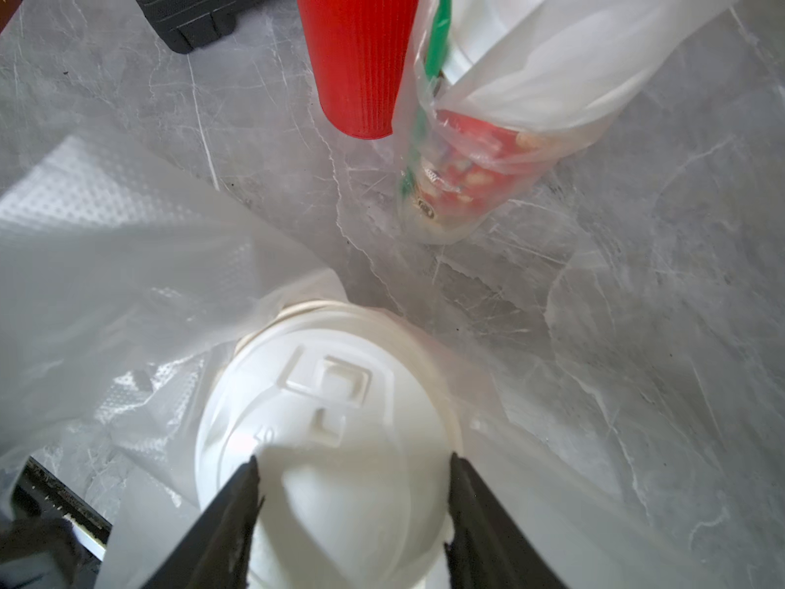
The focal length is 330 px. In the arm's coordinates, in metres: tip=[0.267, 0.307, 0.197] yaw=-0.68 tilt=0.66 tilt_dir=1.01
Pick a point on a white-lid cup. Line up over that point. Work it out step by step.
White-lid cup: at (324, 403)
Where the gripper would land: (346, 482)
Offset right in the image ≈ -0.006 m
Offset up in the image ≈ 0.021 m
Image right, in the arm's axes = (cos(yaw), sin(yaw)) = (cos(-0.68), sin(-0.68)) = (0.778, -0.629)
Image up, in the arm's axes = (-sin(yaw), cos(yaw)) = (0.629, 0.778)
Move = offset right × image right + offset up × image up = -0.006 × (0.778, -0.629) + 0.021 × (0.629, 0.778) = (0.009, 0.020) m
Target = tip + move = (0.267, 0.307) + (0.009, 0.020) = (0.276, 0.327) m
Length of the move = √(0.009² + 0.020²) = 0.022 m
Lined up before the move (within 0.02 m)? 0.022 ≥ 0.02, so no
